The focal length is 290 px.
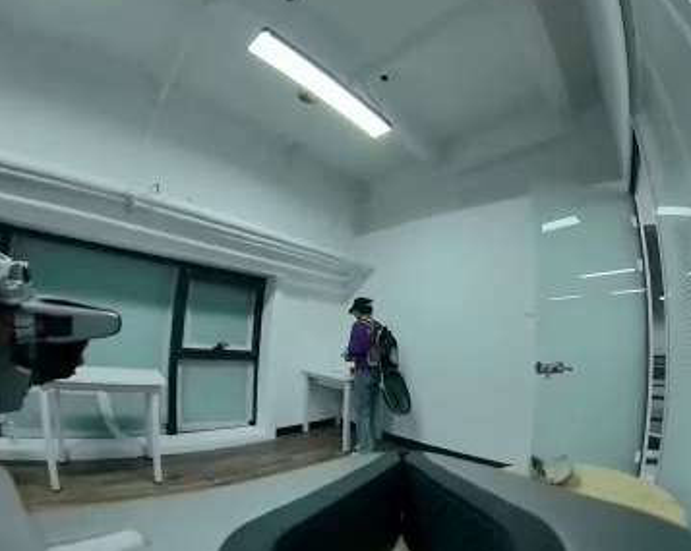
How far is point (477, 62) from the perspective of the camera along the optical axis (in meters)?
2.015

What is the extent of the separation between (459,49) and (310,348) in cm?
331.0

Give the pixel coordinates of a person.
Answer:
(366, 354)

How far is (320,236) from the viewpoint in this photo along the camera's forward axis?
3.556m

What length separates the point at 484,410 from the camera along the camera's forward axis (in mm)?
2185

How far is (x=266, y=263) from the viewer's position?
10.158 feet

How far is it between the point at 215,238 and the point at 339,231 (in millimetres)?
1546

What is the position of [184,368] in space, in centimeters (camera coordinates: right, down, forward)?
(-163.6, 88.2, 275.2)

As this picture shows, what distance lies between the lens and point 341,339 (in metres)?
3.707

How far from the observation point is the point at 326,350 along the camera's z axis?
3.536m

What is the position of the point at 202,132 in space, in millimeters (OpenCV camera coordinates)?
(-1420, -1395, 2707)

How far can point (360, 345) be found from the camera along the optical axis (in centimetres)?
266.1

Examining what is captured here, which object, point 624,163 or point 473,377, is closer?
point 624,163

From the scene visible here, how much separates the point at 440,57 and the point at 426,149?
1.007 m

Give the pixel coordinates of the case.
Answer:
(556, 470)

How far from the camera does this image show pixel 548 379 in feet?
4.719

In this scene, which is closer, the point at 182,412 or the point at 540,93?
the point at 540,93

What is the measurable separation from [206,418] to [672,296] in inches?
148.69

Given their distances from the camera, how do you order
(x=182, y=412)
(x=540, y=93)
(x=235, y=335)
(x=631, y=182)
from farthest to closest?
(x=235, y=335)
(x=182, y=412)
(x=540, y=93)
(x=631, y=182)
